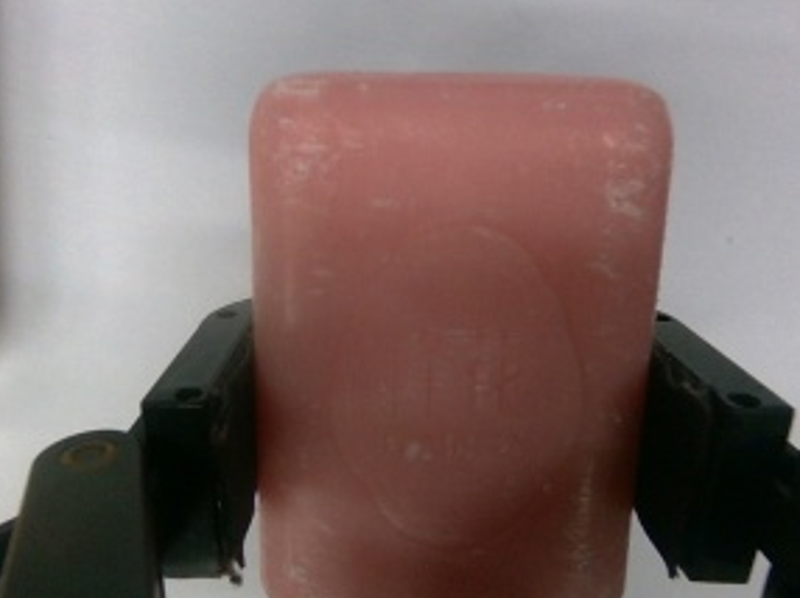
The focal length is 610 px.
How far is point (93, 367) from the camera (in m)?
0.185
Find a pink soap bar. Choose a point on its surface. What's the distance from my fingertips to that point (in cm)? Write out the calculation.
Where the fingertips would meet: at (421, 353), depth ~ 11.2 cm
Pink soap bar: at (460, 194), depth ~ 6.1 cm
Ahead = object depth - fingertip depth = 6.1 - 11.2 = -5.1 cm
Right of the fingertips ~ 0.0 cm
Down from the fingertips ~ -1.9 cm
Total distance = sqrt(ahead**2 + right**2 + down**2) = sqrt((-5.1)**2 + 0.0**2 + (-1.9)**2) = 5.4 cm
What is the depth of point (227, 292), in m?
0.181
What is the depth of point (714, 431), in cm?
6.4
